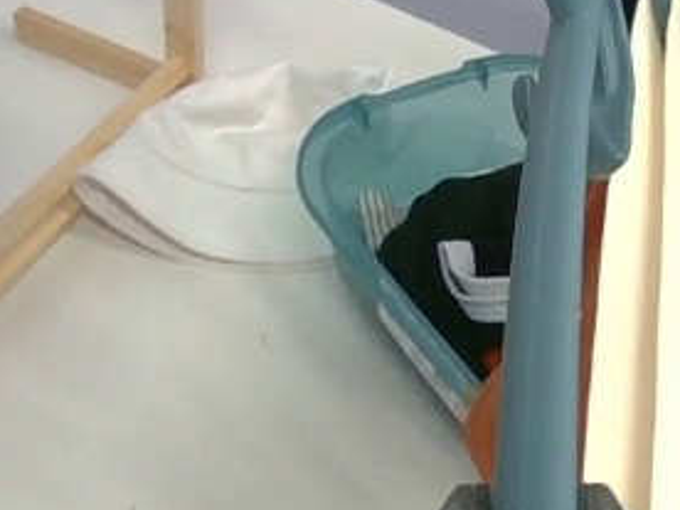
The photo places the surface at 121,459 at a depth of 61.8 centimetres.
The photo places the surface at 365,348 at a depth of 68.4 centimetres.
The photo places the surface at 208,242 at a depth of 71.7 centimetres.
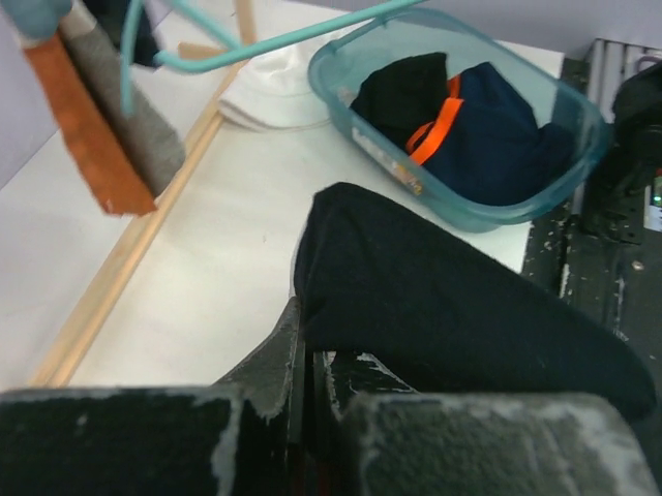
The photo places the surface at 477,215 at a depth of 48.4 centimetres.
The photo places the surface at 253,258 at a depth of 55.2 centimetres.
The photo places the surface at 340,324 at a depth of 11.2 centimetres.
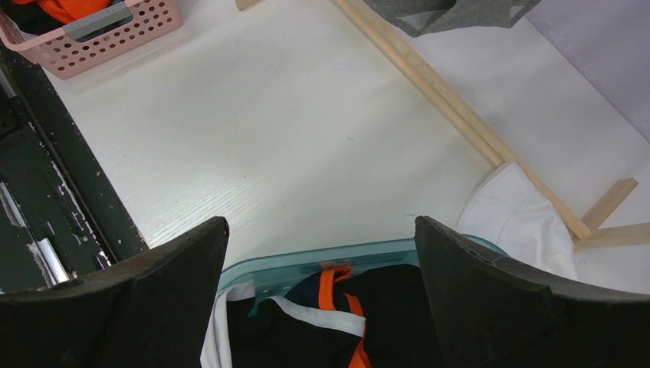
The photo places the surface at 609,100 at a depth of 53.5 centimetres.
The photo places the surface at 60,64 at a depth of 44.4 centimetres.
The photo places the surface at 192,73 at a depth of 49.3 centimetres.
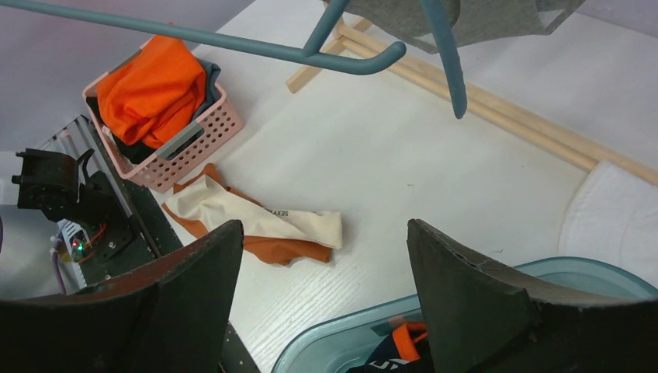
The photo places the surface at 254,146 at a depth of 57.9 centimetres.
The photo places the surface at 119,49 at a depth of 73.7 centimetres.
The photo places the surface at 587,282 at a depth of 29.7 centimetres.
